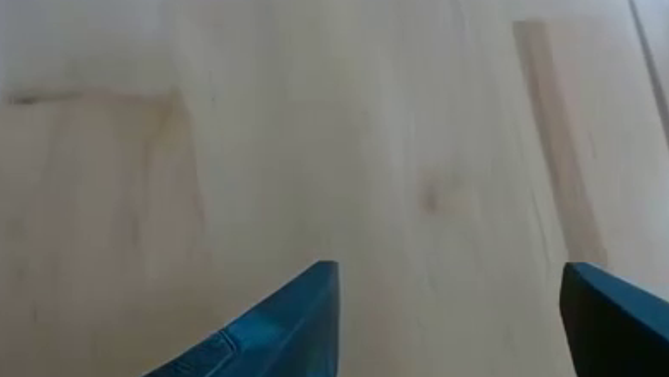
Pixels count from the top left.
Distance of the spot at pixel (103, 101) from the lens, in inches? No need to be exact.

5

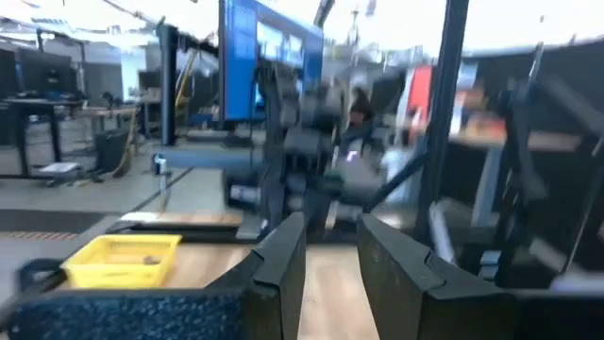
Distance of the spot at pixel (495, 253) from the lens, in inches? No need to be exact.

29

